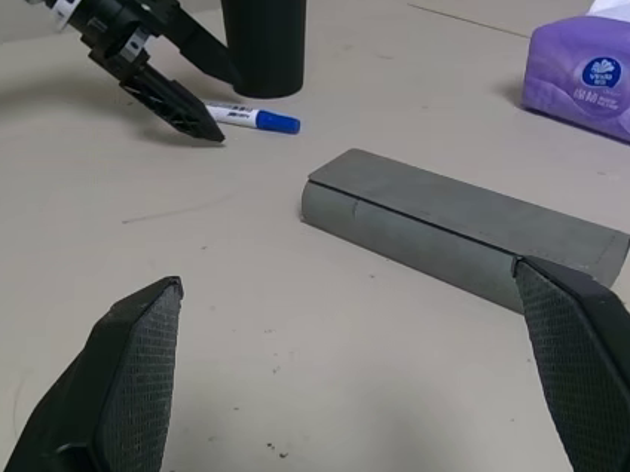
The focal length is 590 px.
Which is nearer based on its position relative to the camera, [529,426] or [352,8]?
[529,426]

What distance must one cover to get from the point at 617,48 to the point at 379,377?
30.2cm

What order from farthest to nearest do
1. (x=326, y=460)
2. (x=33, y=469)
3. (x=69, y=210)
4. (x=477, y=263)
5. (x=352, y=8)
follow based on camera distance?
(x=352, y=8) > (x=69, y=210) > (x=477, y=263) > (x=326, y=460) > (x=33, y=469)

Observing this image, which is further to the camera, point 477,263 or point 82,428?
point 477,263

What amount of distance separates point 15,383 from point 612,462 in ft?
0.747

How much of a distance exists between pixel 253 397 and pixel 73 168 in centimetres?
24.3

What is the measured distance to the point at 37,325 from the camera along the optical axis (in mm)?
265

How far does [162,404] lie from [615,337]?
8.1cm

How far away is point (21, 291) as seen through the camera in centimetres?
28.6

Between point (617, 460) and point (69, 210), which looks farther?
point (69, 210)

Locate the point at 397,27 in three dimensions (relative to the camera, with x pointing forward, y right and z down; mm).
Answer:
(678, 94, -238)

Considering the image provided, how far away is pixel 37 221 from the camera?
0.339 metres

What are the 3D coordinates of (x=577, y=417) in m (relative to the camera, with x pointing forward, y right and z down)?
(0.098, 0.044, 0.031)

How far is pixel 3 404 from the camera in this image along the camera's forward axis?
0.226 meters

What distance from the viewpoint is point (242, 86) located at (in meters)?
0.500

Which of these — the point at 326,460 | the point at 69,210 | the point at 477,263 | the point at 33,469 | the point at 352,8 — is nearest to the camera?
the point at 33,469

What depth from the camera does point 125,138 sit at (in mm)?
435

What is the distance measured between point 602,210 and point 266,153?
0.712ft

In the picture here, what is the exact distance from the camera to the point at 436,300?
278 mm

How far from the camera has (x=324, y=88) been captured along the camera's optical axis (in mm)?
519

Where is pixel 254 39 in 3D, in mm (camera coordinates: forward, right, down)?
(475, -48, -158)

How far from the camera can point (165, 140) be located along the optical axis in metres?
0.432

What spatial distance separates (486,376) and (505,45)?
47.4 centimetres
